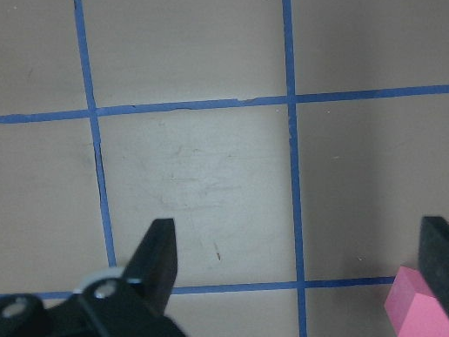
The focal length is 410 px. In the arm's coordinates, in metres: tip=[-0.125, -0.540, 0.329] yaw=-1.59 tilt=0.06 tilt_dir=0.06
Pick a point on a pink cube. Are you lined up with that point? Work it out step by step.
Pink cube: pixel (416, 314)
Going straight down, the gripper lands at: (285, 119)
Offset right in the image: about 0.142 m
Offset up in the image: about -0.212 m
Image right, in the arm's axes = (cos(yaw), sin(yaw)) = (cos(-1.59), sin(-1.59)) = (-0.019, -1.000)
Image up, in the arm's axes = (-sin(yaw), cos(yaw)) = (1.000, -0.019)
Move = offset right * image right + offset up * image up = 0.142 * (-0.019, -1.000) + (-0.212) * (1.000, -0.019) = (-0.215, -0.138) m
New position = tip + move = (-0.125, -0.540) + (-0.215, -0.138) = (-0.340, -0.678) m
Distance to move = sqrt((-0.215)^2 + (-0.138)^2) = 0.255 m
Lined up (within 0.02 m)? 0.255 >= 0.02, so no
